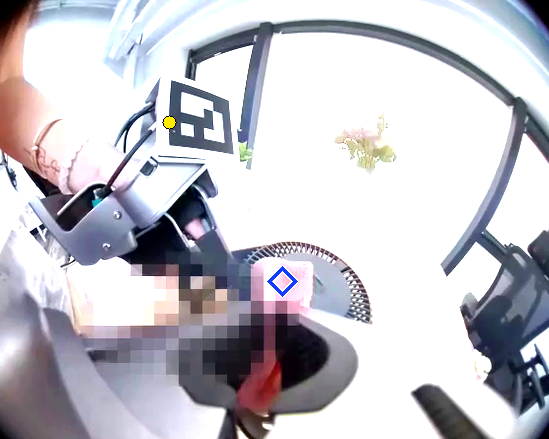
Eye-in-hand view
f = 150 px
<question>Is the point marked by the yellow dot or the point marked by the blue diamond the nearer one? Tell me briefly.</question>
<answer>That's the point marked by the yellow dot.</answer>
